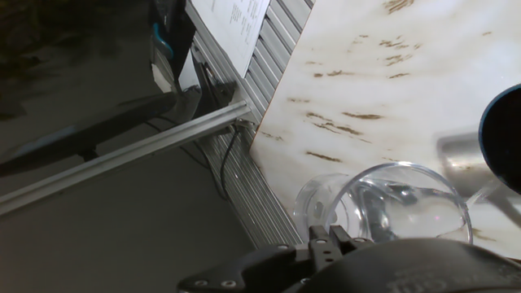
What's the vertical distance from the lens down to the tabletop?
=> 34.1 centimeters
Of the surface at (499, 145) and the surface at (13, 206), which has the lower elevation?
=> The surface at (499, 145)
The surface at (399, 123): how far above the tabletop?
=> 0.0 centimeters
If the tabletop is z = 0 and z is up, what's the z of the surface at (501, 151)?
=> 9.1 centimeters
